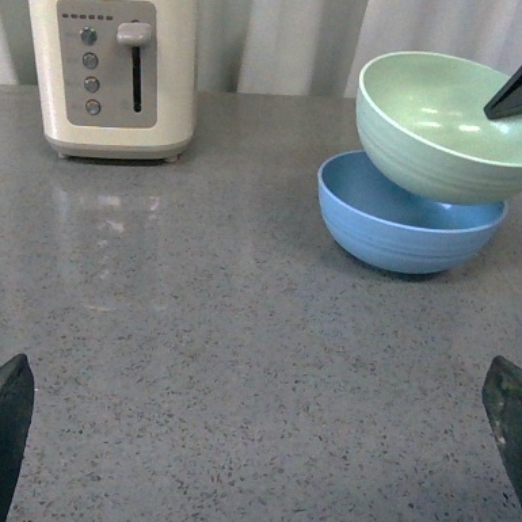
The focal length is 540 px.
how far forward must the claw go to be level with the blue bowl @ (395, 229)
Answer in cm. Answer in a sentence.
The along-axis distance from the fingertips to the blue bowl @ (395, 229) works out to 23.1 centimetres.
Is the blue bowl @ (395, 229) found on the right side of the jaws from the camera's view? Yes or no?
yes
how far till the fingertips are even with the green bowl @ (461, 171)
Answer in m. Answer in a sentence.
The approach depth from the fingertips to the green bowl @ (461, 171) is about 0.227 metres.
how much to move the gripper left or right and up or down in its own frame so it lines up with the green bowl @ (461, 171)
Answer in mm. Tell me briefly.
You'd move 146 millimetres right and 45 millimetres down.
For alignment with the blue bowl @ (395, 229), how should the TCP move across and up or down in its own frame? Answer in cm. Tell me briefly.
Move the gripper 11.4 centimetres right and 8.5 centimetres down.
